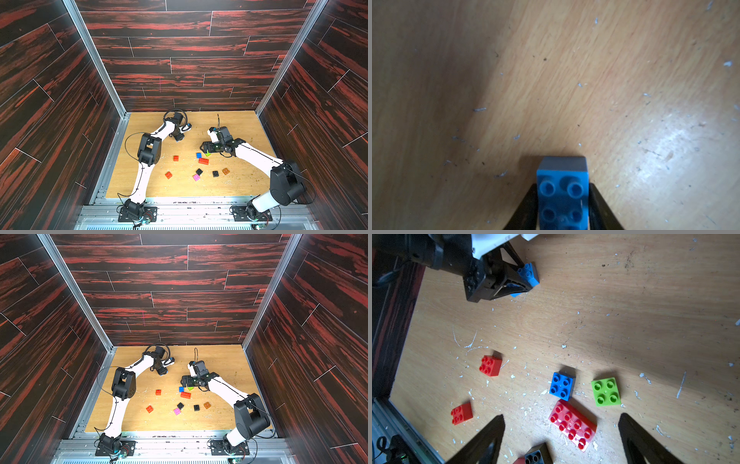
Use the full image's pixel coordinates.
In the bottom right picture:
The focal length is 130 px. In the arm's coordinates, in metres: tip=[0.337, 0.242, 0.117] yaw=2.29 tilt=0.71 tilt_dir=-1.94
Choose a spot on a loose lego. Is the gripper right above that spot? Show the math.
Loose lego: pixel (562, 386)
Where the gripper would land: (585, 394)
Error right in the picture ≈ -0.030 m
Error up in the picture ≈ 0.011 m
Picture right, in the arm's axes = (cos(yaw), sin(yaw)) = (cos(2.29), sin(2.29)) = (-0.659, 0.752)
Picture up, in the arm's axes = (-sin(yaw), cos(yaw)) = (-0.752, -0.659)
Move = error right * picture right + error up * picture up = -0.030 * (-0.659, 0.752) + 0.011 * (-0.752, -0.659) = (0.011, -0.030) m
New position = tip + move = (0.337, 0.242) + (0.011, -0.030) = (0.348, 0.212) m
Distance to move = sqrt(0.011^2 + (-0.030)^2) = 0.032 m
Lined up (within 0.02 m)? 0.032 >= 0.02, so no
